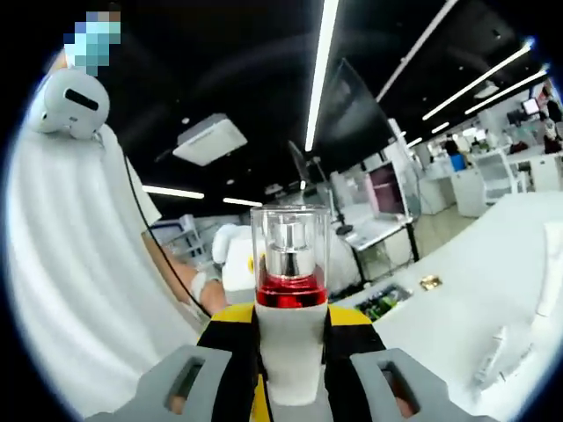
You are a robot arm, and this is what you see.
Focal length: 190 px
Depth estimate for the bottle @ (288, 343), please. In centimeters, please. Number only. 9.1
Does the gap between the lens and the spot at pixel (202, 96) exceed 120 cm? Yes or no? yes
The spot at pixel (206, 229) is less than 610 cm from camera, true? Yes or no? yes
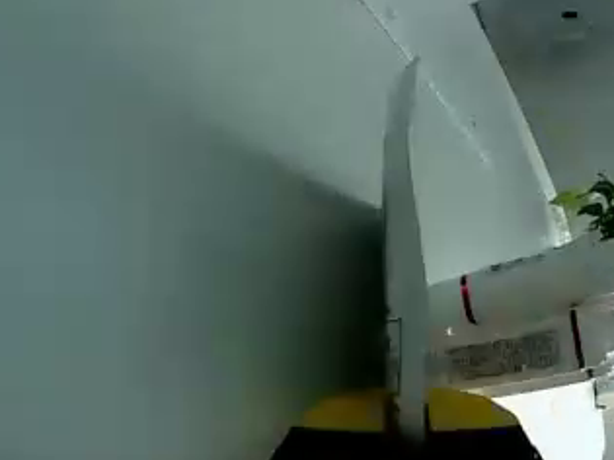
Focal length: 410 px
Depth estimate for the spot at pixel (601, 160), please. In centimeters, please. Number only. 204.7
Does the gap between the lens and the spot at pixel (49, 217) exceed 5 cm? Yes or no? yes
The spot at pixel (445, 6) is less than 22 cm from camera, true? Yes or no? no
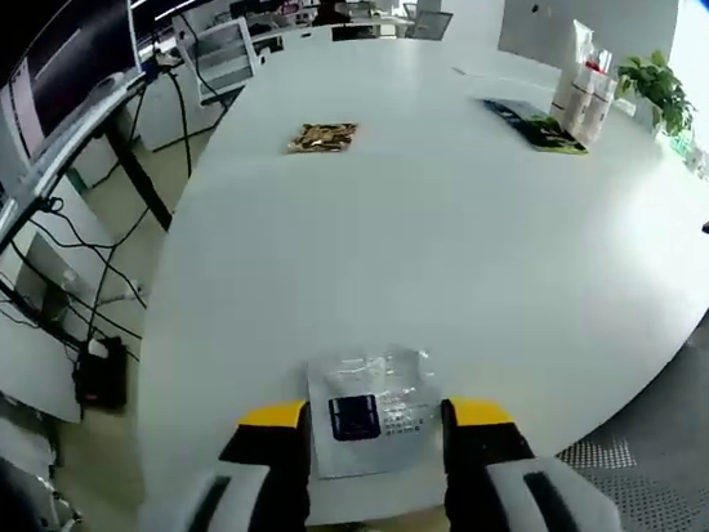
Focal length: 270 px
Depth estimate for the spot at pixel (503, 153), please. In centimeters, please. Number only. 23.1
Does the gap between the lens and the spot at pixel (282, 286) exceed 20 cm? Yes or no? no
The spot at pixel (226, 428) is less than 21 cm from camera, true? Yes or no? yes
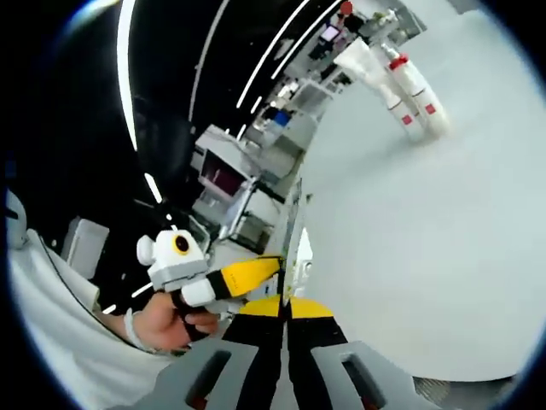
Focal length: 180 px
Depth estimate for the spot at pixel (274, 152), please. In centimeters, please. Number only. 348.0
Does the gap between the lens and the spot at pixel (270, 180) exceed 200 cm? Yes or no? yes
The spot at pixel (410, 126) is less than 11 cm from camera, true? Yes or no? no
